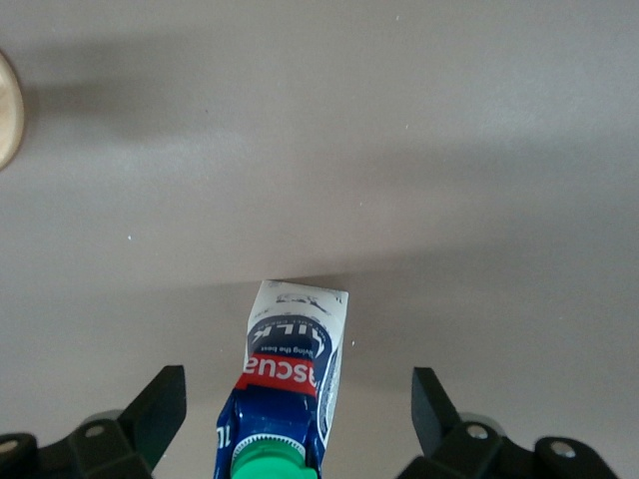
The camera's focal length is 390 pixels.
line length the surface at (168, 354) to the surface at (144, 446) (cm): 25.6
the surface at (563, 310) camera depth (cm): 34.3
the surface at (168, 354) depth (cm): 35.5
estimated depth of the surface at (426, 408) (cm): 12.6
